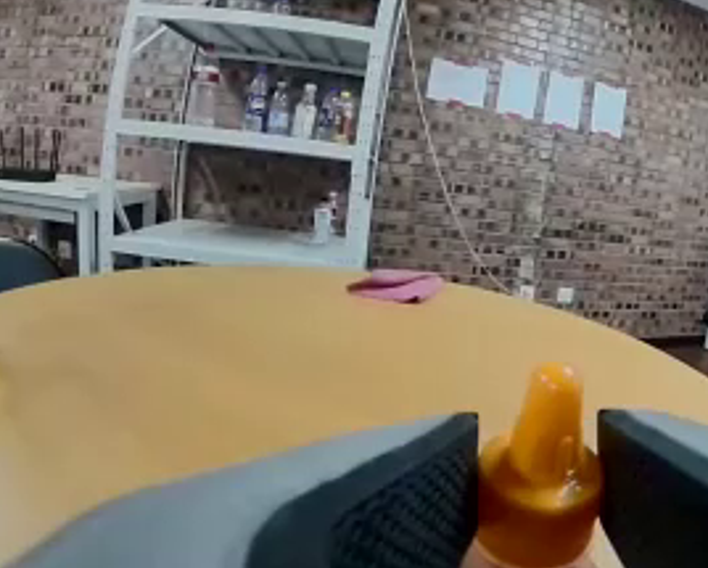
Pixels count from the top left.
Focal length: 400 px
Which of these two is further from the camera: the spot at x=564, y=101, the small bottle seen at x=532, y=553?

The spot at x=564, y=101

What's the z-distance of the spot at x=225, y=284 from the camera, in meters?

0.748 m

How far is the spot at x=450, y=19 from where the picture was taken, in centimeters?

177.9 cm

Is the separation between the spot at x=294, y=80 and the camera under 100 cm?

Nope

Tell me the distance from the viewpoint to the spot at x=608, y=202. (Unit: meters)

1.927 m

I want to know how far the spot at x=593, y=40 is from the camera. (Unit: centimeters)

169.2 cm

